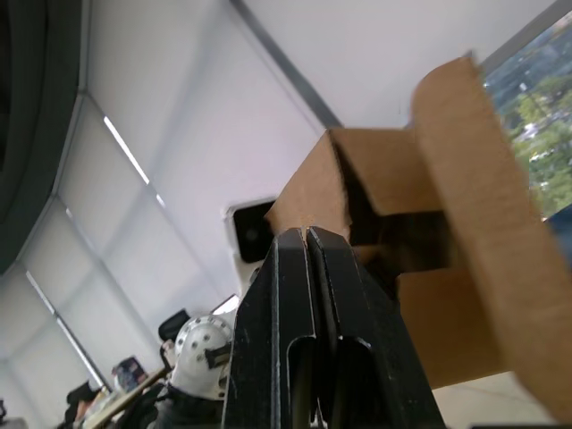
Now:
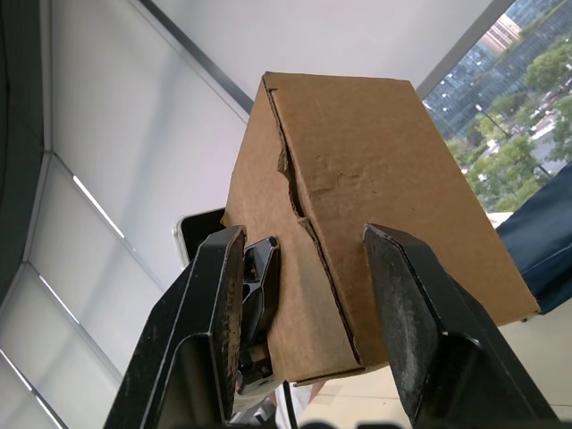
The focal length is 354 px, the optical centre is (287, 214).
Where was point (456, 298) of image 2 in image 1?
on the gripper
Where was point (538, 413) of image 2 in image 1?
on the gripper
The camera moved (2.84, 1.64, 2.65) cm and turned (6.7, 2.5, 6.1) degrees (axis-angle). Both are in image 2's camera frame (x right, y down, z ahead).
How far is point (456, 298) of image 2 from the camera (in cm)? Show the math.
Match in image 1: it moves with the camera, so can't triangulate
Depth by eye ≈ 6.5 cm
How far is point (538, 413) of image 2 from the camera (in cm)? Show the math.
Match in image 1: it moves with the camera, so can't triangulate
Depth by eye ≈ 5.3 cm
